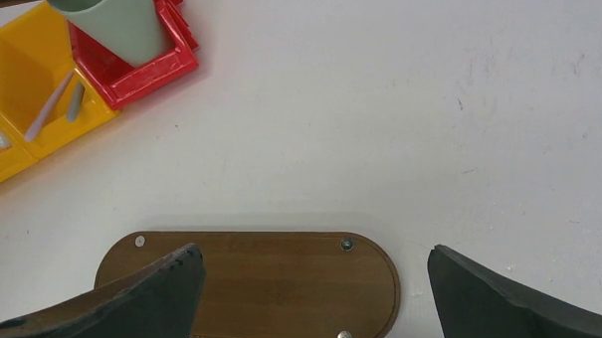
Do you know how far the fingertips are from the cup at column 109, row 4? Estimated at 0.361 m.
